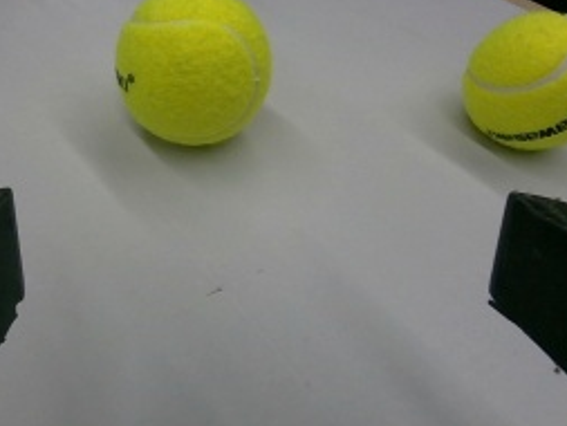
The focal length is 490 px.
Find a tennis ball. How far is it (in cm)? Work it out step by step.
Pixel: (193, 50)
Opposite edges: (117, 63), (270, 63)
Apparent size = 270 - 117 = 153 px
Actual size ≈ 6.0 cm
Depth = focal length * actual size / apparent size = 490 * 6.0 / 153 = 19.2 cm
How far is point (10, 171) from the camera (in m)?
0.199
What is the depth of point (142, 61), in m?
0.182
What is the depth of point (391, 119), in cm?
26.3
